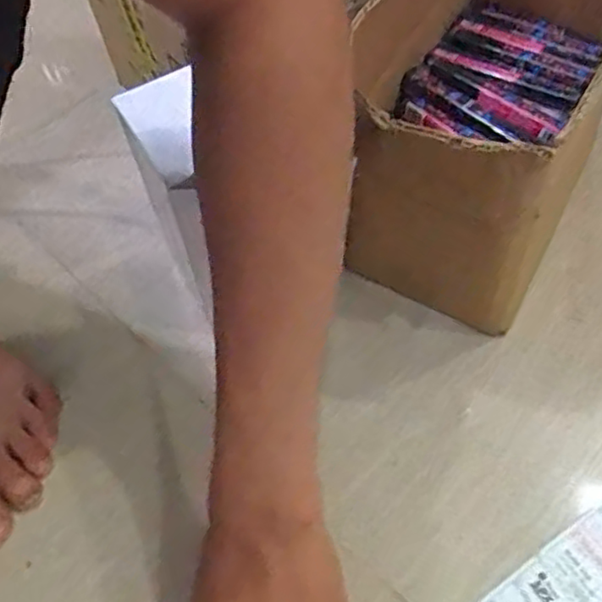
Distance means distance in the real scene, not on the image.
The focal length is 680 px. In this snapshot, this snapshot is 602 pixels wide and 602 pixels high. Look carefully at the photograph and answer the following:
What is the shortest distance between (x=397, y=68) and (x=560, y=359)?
269 mm

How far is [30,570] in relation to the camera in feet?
1.59

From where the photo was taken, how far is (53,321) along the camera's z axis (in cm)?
58.0

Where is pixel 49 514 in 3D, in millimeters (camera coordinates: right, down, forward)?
(-172, 145, 503)

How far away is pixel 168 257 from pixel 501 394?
30.0 cm

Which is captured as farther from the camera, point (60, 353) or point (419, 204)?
point (60, 353)

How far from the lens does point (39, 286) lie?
1.957 ft

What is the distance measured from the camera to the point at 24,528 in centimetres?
49.8

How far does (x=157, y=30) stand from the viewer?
0.51 meters

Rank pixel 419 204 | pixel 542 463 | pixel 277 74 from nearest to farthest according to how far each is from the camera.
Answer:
pixel 277 74, pixel 419 204, pixel 542 463

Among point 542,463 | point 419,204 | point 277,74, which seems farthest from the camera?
point 542,463

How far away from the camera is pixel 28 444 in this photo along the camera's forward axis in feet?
1.67

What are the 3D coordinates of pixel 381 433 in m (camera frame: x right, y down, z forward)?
(0.061, 0.097, 0.516)

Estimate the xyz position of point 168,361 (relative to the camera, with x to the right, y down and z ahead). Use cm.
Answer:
(-10.1, 4.6, 54.6)

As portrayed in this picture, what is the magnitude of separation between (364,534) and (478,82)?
0.35 metres

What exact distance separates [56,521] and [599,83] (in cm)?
45.1

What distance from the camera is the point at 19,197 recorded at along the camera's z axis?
2.123 ft

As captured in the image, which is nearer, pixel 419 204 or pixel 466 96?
pixel 419 204

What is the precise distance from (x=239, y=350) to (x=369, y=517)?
206 millimetres

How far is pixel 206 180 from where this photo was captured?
333 mm

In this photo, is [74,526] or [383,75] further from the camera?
[383,75]

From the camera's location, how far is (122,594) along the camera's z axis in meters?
0.47

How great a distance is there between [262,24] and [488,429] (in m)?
0.35
